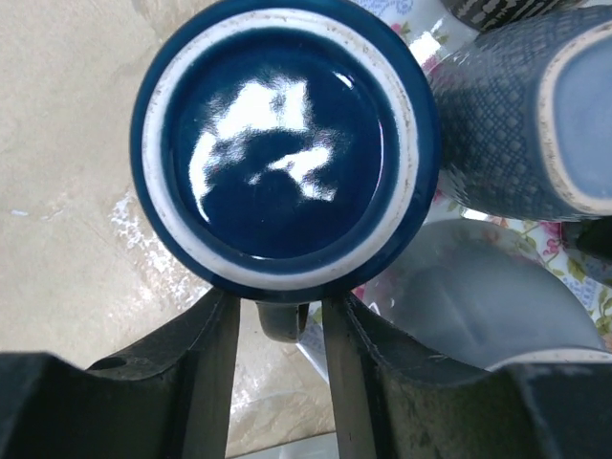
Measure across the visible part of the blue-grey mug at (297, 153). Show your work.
True size ≈ 7.2 cm
Endpoints: (131, 153), (440, 153)
Size in the image = 440 - 131 = 309 px
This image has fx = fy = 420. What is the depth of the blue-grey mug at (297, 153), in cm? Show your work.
Depth = focal length · true size / size in the image = 420 · 7.2 / 309 = 9.8 cm
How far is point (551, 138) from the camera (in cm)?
9.2
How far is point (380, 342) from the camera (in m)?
0.083
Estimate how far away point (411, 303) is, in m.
0.137
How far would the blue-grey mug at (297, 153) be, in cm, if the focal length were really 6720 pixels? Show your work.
Depth = focal length · true size / size in the image = 6720 · 7.2 / 309 = 156.6 cm
